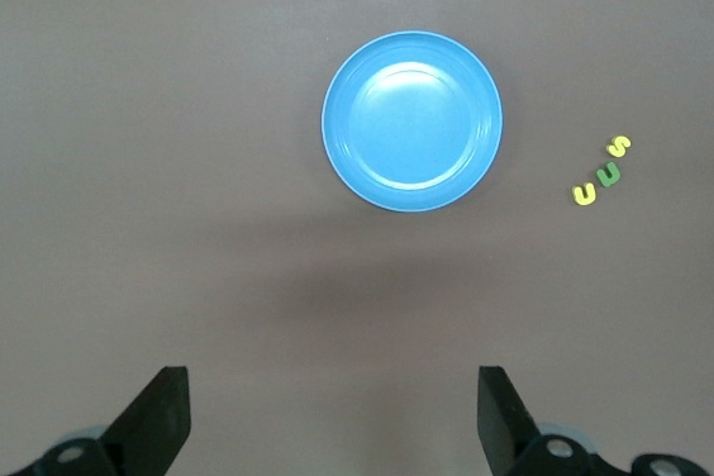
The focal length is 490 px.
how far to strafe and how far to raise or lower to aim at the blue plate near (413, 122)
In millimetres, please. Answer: 63 millimeters right / 106 millimeters up
